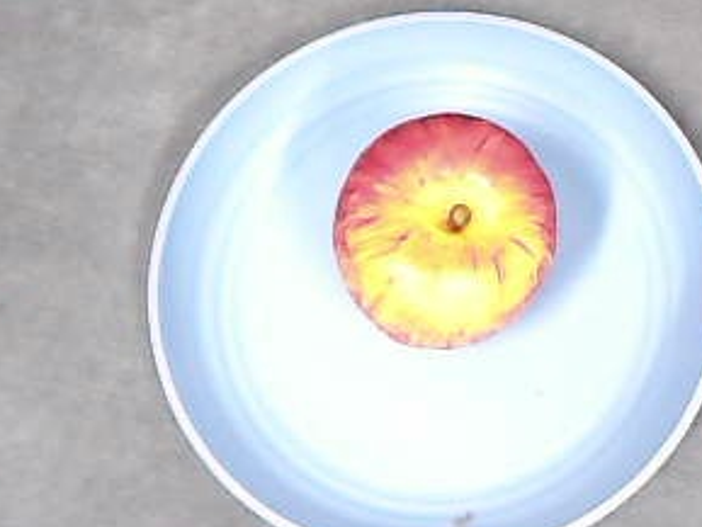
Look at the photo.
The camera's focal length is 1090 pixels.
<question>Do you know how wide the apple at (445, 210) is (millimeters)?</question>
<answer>around 72 millimeters</answer>
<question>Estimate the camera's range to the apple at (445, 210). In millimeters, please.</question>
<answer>around 336 millimeters</answer>
